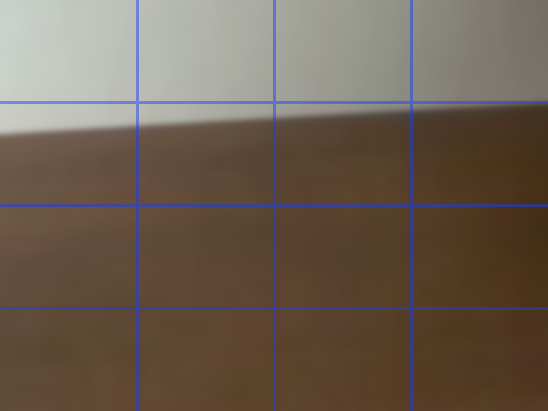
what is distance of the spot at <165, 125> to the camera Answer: 24.6 inches, roughly.
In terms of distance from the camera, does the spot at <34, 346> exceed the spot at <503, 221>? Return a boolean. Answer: false
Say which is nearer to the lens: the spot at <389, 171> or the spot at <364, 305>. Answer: The spot at <364, 305> is the nearer one.
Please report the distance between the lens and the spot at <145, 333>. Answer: Roughly 15.7 inches.
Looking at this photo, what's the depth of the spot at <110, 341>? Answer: About 15.4 inches.
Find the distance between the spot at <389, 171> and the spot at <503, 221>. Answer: It's about 3.4 inches.
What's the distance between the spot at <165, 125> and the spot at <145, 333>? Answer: It comes to 10.2 inches.
